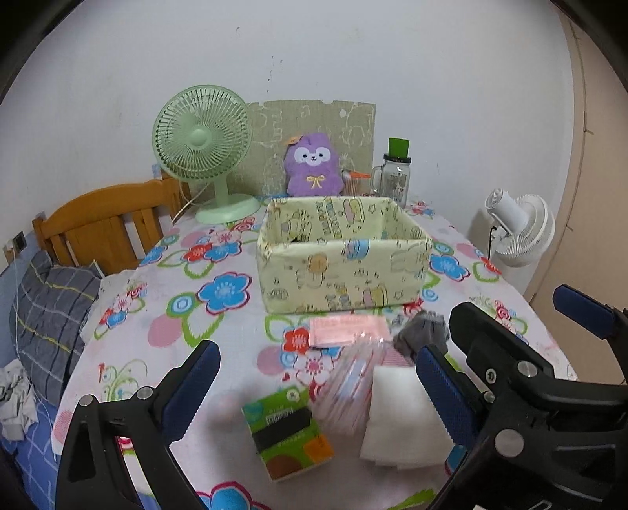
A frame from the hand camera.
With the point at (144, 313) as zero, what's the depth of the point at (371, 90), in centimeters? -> 23.5 cm
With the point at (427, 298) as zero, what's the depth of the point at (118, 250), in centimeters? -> 36.7 cm
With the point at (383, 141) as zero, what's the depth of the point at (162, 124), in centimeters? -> -27.6 cm
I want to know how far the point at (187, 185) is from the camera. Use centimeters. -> 62.0 cm
